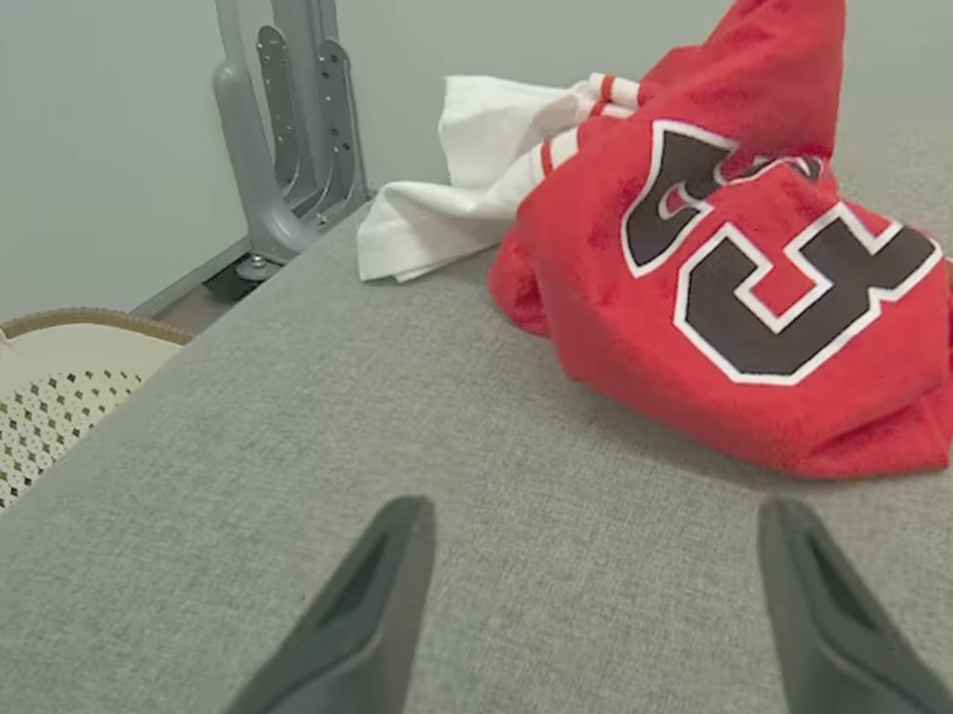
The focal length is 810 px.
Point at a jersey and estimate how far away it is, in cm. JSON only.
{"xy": [736, 327], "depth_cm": 20.8}
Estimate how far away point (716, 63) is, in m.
0.21
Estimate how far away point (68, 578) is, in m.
0.20
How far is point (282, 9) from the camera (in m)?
0.80
